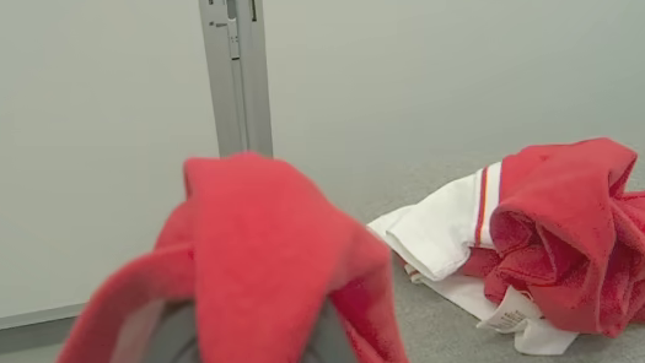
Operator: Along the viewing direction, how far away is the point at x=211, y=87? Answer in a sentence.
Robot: I'd estimate 80.4 cm.
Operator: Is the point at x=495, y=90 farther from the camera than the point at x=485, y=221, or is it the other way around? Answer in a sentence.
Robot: The point at x=495, y=90 is further away.
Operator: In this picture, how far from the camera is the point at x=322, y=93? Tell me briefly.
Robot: 85.2 cm or so.
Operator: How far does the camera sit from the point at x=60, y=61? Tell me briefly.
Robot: 73.2 cm or so.
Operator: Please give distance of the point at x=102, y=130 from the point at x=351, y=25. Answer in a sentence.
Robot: They're about 36.7 cm apart.
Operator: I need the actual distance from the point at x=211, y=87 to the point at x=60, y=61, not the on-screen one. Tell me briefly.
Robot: 20.1 cm or so.
